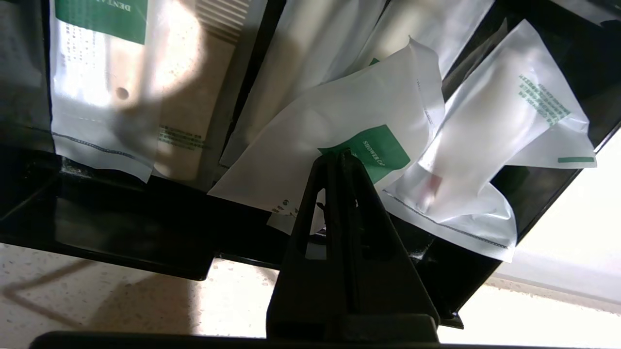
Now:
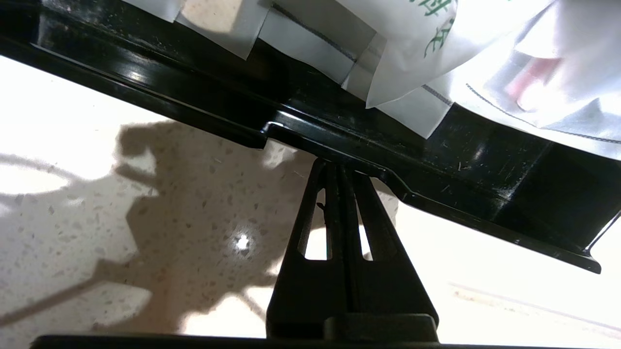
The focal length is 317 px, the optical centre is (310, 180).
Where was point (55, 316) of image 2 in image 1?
[85, 298]
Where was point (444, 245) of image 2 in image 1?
hidden
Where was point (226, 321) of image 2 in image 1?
[231, 299]
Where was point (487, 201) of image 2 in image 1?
hidden
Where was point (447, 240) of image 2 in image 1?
hidden
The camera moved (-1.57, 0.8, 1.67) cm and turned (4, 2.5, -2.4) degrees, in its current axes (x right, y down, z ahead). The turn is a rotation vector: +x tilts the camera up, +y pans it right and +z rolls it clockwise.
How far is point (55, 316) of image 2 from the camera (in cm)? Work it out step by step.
Match in image 1: (85, 298)
Lens distortion: small
Corrected for the turn = (85, 298) rotated by (-4, -2.5, 2.4) degrees = (51, 318)
Disparity in x = 51 - 55 = -4 px, too small to triangulate
Estimated depth ≈ 16.4 cm
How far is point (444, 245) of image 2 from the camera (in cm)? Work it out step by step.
Match in image 1: hidden, so can't triangulate
Estimated depth ≈ 17.8 cm
